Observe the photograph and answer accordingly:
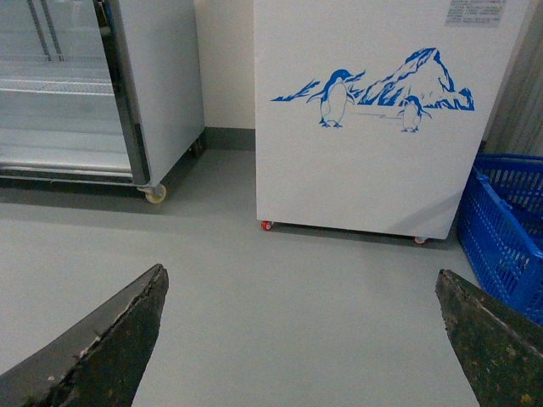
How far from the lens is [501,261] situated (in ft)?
2.315

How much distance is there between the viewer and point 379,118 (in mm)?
736

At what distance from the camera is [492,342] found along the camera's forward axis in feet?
0.253

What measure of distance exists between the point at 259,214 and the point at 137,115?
0.399 meters

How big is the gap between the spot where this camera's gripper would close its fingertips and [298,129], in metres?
0.711

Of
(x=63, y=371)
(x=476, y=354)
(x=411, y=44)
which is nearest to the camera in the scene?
(x=63, y=371)

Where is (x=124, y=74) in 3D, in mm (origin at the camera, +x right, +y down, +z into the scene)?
(-351, -320, 802)

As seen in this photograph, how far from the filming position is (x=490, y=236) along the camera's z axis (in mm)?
740

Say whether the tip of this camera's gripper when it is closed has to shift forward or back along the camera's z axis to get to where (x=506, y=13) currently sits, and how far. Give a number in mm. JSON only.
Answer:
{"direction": "forward", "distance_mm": 505}

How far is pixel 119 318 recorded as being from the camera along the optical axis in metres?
0.074

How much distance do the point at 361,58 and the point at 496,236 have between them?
0.475 meters

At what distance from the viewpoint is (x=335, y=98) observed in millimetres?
732

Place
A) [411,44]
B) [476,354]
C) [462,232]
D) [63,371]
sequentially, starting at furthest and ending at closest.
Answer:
[462,232], [411,44], [476,354], [63,371]

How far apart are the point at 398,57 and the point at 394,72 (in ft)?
0.095

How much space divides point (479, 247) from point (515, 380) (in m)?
0.828

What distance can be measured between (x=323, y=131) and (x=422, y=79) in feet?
0.740

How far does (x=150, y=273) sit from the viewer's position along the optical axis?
0.306 feet

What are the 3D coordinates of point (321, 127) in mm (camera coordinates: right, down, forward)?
(115, -183, 770)

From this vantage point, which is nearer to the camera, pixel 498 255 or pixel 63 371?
pixel 63 371

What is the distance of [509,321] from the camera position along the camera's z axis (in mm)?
75

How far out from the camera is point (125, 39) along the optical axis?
768mm

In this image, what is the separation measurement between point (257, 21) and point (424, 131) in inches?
16.62

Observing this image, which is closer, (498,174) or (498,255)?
(498,255)

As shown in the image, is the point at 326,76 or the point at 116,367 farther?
the point at 326,76

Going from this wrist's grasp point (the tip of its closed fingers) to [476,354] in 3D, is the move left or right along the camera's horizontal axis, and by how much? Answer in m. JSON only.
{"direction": "right", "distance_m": 0.042}

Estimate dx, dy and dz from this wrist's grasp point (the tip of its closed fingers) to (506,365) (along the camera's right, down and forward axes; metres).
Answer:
(0.043, 0.013, -0.028)

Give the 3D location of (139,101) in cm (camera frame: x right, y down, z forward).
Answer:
(-33.0, -26.8, 84.3)
